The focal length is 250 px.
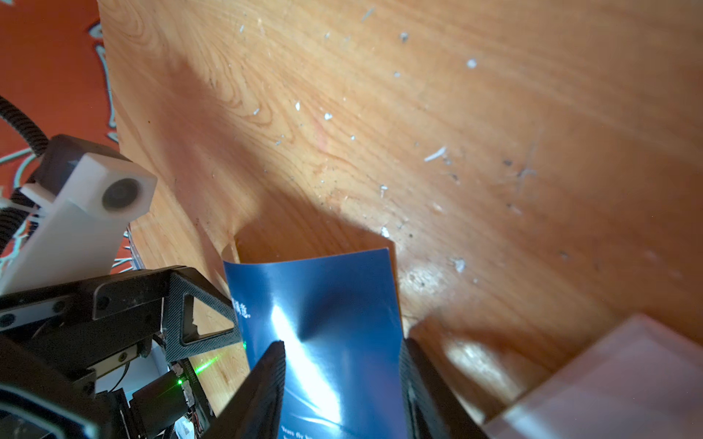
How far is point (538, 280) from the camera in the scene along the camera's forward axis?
2.55 inches

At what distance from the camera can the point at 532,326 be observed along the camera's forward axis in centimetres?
6.8

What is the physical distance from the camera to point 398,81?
0.261ft

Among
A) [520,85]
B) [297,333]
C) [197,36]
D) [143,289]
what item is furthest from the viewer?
[143,289]

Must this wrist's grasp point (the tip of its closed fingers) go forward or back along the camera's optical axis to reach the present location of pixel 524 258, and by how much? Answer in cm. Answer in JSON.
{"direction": "back", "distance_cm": 2.9}

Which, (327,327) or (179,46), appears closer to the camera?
(327,327)

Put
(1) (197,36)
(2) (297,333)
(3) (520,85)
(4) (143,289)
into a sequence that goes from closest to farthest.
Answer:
(3) (520,85) < (2) (297,333) < (1) (197,36) < (4) (143,289)

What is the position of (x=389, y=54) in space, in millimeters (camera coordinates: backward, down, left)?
(-80, -49, -14)

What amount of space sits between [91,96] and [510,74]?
54.2 cm

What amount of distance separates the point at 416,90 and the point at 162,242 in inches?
15.38

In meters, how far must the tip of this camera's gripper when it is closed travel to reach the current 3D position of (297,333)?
0.04

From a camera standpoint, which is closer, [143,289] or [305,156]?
[305,156]

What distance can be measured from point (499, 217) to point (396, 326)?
0.06m

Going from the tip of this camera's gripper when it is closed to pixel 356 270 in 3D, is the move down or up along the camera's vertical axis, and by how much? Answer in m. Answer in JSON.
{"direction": "up", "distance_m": 0.029}

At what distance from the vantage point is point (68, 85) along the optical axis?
35.0cm

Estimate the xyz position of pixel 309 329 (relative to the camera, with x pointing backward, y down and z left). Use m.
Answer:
(-0.122, 0.053, 0.017)

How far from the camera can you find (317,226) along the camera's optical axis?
118mm

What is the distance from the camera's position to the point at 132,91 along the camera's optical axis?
0.28 meters

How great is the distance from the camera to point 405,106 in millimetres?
80

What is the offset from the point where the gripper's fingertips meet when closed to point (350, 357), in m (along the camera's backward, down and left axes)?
(-0.018, 0.010, -0.002)

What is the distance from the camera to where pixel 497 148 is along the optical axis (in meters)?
0.07

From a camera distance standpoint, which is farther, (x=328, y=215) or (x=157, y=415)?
(x=157, y=415)

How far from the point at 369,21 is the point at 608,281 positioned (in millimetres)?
94

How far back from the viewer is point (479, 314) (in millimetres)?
76

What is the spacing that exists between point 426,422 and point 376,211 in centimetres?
6.4

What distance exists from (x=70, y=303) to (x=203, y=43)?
16.6 cm

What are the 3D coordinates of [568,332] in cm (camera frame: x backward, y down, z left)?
(-6.3, 2.8, -5.7)
